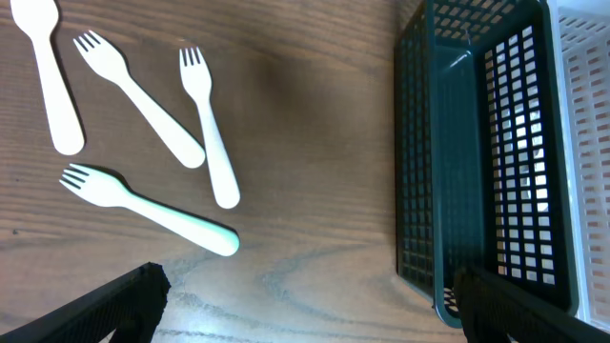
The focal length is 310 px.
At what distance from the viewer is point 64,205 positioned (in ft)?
0.834

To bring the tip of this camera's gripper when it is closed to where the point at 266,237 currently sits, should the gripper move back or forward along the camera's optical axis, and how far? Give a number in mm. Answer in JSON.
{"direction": "forward", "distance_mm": 189}

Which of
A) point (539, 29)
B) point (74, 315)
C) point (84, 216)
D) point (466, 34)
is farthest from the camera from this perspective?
point (466, 34)

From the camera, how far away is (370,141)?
1.054 ft

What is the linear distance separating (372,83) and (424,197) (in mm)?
141

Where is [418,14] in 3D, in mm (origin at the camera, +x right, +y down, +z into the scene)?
(102, -145, 282)

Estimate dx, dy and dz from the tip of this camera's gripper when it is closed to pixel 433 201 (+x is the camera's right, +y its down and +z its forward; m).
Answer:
(0.098, -0.011, 0.144)

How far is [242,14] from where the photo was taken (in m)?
0.313

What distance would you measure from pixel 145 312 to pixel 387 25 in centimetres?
35.9

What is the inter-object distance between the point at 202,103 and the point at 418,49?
206 millimetres

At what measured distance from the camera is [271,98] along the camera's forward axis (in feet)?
1.003

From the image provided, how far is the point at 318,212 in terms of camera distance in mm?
298

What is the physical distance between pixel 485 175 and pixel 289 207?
215 mm

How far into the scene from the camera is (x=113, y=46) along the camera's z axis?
0.923ft

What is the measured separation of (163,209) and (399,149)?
0.753 ft

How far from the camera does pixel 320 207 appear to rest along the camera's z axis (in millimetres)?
299

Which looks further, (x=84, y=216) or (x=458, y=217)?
(x=458, y=217)

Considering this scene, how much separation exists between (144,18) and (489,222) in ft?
1.312

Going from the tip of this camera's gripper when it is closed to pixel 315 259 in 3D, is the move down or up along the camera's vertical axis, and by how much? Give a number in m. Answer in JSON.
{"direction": "down", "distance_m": 0.048}

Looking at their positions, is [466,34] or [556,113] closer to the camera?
[556,113]

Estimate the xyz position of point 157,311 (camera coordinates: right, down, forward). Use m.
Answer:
(-0.046, 0.042, 0.093)

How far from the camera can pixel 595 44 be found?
13.81 inches

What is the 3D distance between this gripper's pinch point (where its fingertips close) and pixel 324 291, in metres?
0.208

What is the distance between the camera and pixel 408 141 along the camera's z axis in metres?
0.294

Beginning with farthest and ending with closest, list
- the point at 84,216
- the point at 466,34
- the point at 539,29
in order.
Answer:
1. the point at 466,34
2. the point at 539,29
3. the point at 84,216

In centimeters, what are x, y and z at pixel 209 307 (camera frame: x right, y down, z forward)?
(-8.5, 11.6, 26.6)

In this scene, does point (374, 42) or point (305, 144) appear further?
point (374, 42)
